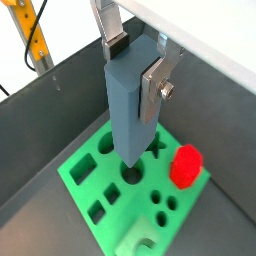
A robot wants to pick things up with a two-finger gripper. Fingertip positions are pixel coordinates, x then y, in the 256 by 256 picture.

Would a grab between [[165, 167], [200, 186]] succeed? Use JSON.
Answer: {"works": true}

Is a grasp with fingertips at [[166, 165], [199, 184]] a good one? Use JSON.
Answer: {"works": true}

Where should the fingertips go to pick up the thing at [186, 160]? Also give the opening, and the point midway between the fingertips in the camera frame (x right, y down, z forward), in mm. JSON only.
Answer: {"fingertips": [[168, 155], [200, 184]], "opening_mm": 72, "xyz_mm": [116, 61, 307]}

